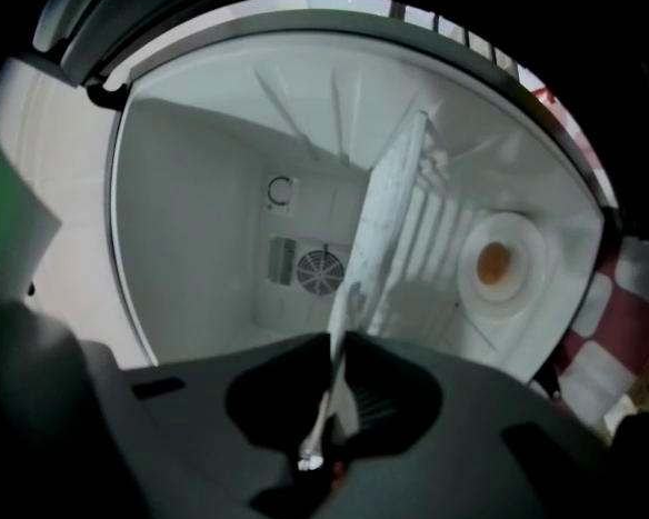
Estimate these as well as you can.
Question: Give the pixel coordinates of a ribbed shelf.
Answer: (436, 233)

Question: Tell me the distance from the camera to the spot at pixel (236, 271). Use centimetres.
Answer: Roughly 26 centimetres

